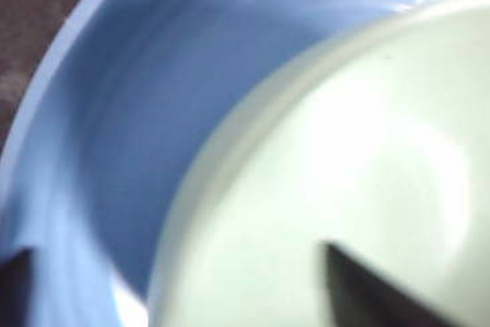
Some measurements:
direction to move the bowl at <413, 221> to reach the plate at <185, 32>, left or right: left
The answer for where the plate at <185, 32> is vertically in the image relative to the bowl at <413, 221> is up.
